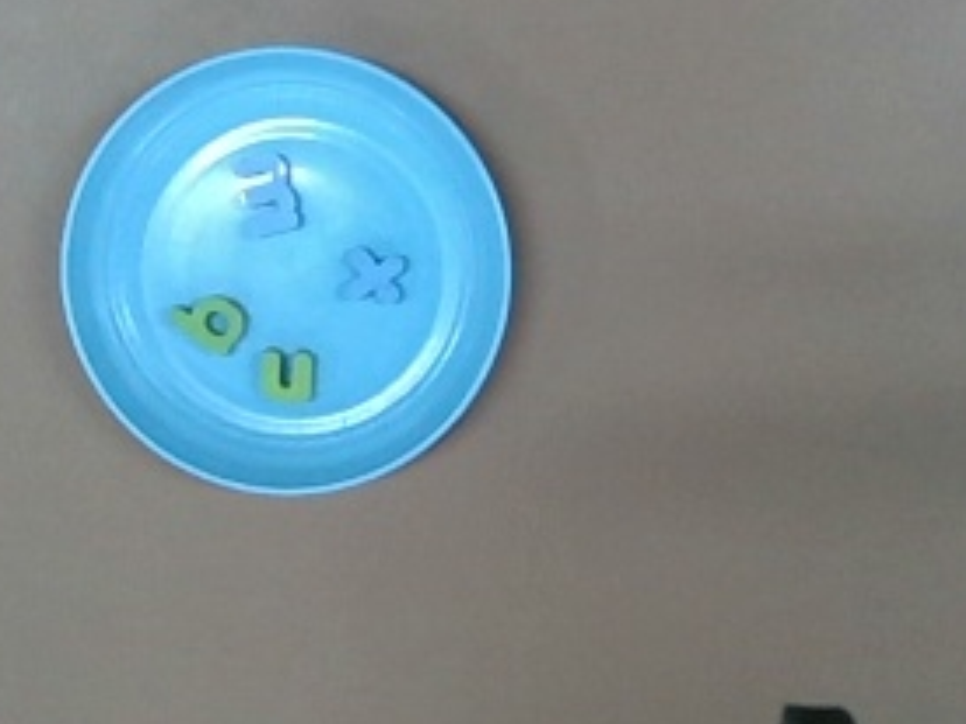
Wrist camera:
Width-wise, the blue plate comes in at 198 millimeters.
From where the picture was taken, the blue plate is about 619 millimeters away.
